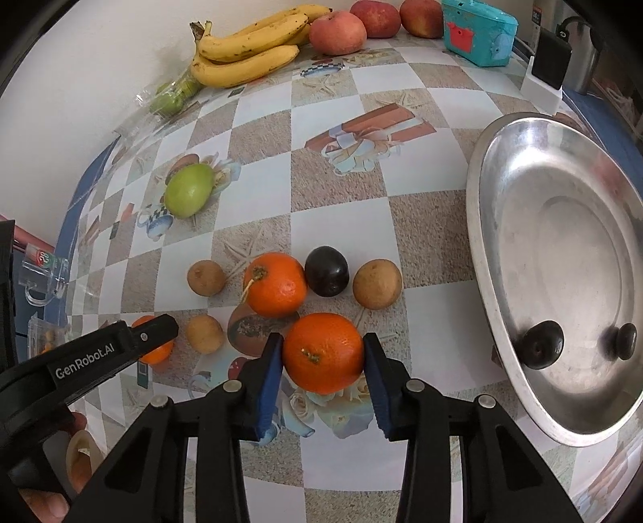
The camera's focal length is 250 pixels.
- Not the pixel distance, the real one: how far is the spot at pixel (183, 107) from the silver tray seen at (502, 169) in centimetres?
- 42.8 cm.
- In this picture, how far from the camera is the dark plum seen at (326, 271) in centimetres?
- 12.5 cm.
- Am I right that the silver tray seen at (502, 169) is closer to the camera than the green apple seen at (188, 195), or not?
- Yep.
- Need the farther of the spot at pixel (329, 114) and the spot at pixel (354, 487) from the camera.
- The spot at pixel (329, 114).
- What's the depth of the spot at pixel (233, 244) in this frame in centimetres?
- 17.1 cm.
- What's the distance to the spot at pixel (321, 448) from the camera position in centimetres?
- 11.9 cm.
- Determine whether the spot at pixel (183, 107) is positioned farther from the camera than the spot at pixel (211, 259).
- Yep.
